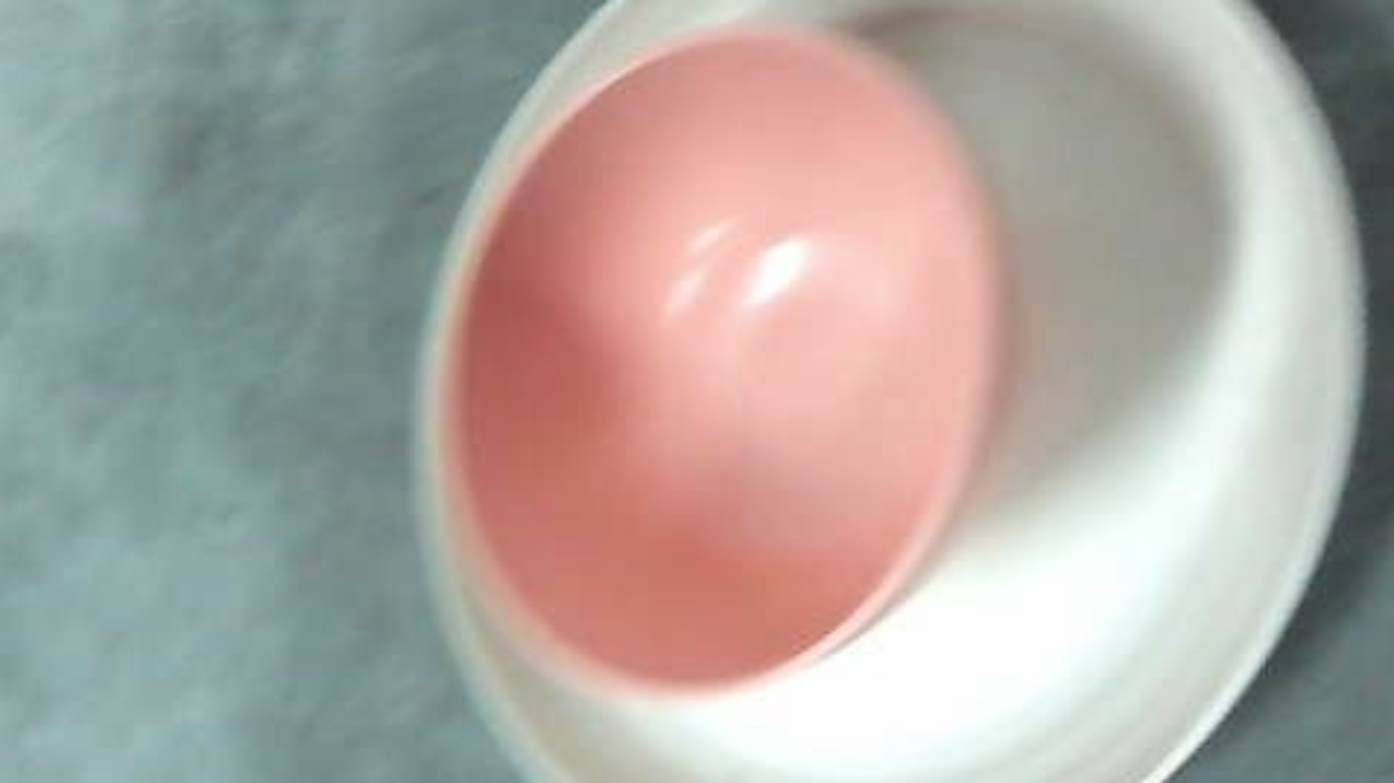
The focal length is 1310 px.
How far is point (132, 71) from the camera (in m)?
0.460
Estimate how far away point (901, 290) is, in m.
0.270
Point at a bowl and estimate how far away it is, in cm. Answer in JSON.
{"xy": [726, 319], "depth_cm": 29.7}
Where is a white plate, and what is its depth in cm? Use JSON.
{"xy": [1117, 579], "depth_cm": 24.6}
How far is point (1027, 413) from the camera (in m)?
0.258
